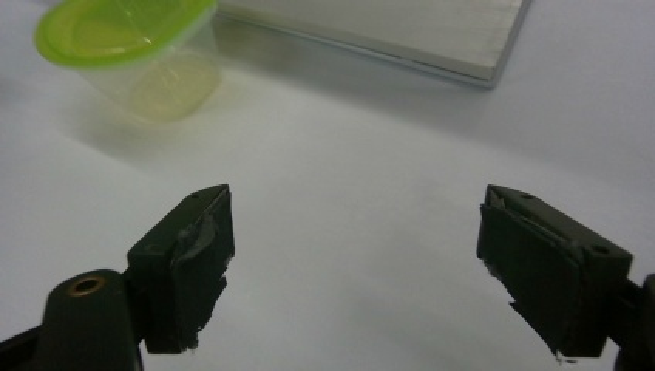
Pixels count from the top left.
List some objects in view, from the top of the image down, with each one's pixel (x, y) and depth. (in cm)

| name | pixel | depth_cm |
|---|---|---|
| white rectangular board | [470, 40] | 21.5 |
| clear plastic container | [156, 59] | 17.4 |

